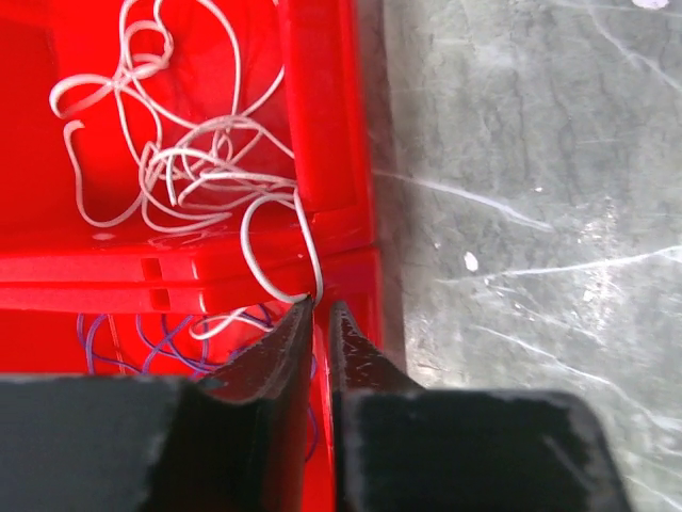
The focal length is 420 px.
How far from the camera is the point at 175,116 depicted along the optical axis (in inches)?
7.75

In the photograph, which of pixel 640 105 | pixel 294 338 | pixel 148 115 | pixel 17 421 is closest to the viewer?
pixel 17 421

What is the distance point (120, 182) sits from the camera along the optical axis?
0.217 meters

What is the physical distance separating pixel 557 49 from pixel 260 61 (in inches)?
4.60

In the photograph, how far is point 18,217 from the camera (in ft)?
0.679

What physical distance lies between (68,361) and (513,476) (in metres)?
0.263

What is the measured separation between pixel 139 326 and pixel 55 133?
11.1 cm

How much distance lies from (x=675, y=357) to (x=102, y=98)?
0.280 m

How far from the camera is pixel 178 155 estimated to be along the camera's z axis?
0.199m

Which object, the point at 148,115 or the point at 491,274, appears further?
the point at 148,115

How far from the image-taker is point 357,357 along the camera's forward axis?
91 mm

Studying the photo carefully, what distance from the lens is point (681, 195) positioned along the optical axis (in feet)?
0.478

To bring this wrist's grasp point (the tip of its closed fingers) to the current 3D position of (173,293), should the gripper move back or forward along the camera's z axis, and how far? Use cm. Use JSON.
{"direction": "back", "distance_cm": 2.2}

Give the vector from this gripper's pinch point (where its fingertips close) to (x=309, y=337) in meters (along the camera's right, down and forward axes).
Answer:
(-0.002, 0.002, -0.045)

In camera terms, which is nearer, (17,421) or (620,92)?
(17,421)

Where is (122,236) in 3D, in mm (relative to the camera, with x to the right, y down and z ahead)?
(-87, -9, 167)

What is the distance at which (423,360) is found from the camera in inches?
7.50

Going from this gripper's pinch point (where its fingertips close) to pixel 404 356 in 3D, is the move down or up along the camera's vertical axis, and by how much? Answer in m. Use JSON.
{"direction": "down", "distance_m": 0.028}

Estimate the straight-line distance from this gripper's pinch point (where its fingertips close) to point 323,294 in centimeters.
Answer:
0.6

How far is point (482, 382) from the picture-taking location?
185 millimetres

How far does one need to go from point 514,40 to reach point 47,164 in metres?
0.227

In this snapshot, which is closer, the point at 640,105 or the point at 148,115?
the point at 640,105

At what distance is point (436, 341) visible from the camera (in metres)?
0.187

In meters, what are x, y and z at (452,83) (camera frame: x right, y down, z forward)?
(0.043, -0.067, 0.160)

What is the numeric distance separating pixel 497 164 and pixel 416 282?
58 millimetres

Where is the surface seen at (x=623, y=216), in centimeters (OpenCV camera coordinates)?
(10.5, -1.6, 15.3)

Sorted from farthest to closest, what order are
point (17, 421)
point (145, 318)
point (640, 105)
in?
point (145, 318), point (640, 105), point (17, 421)
